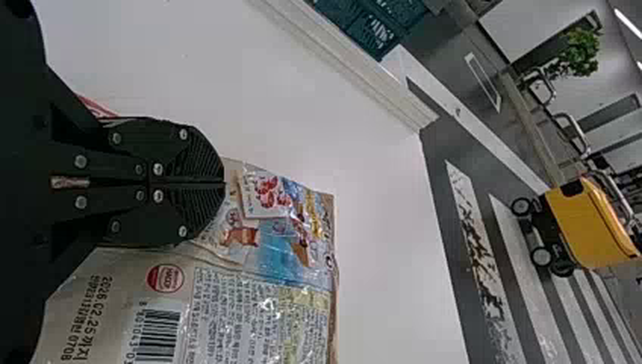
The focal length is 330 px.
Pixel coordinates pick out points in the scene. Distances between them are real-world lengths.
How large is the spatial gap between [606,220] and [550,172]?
3.421 m

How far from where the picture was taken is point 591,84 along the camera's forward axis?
896.5 cm

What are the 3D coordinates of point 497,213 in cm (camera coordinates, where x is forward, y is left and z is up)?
(304.0, -158.9, -30.2)

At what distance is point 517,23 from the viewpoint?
8.351m

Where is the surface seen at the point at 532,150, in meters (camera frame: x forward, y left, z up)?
(5.825, -3.673, 0.529)

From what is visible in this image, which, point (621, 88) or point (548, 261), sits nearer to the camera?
point (548, 261)

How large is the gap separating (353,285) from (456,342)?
0.536 ft

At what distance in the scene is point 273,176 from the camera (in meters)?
0.277

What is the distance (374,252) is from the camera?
0.344 m

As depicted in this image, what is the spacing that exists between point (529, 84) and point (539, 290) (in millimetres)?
6785

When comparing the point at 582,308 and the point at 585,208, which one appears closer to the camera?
the point at 585,208

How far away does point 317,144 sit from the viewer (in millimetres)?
363

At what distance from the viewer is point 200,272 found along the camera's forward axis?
0.213 m

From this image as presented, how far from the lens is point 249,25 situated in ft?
1.241

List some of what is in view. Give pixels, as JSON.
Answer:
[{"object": "snack bag", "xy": [279, 251]}]

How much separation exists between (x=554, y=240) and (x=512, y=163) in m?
1.607

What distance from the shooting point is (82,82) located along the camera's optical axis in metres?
0.219

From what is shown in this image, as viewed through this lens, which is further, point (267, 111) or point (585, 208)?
point (585, 208)
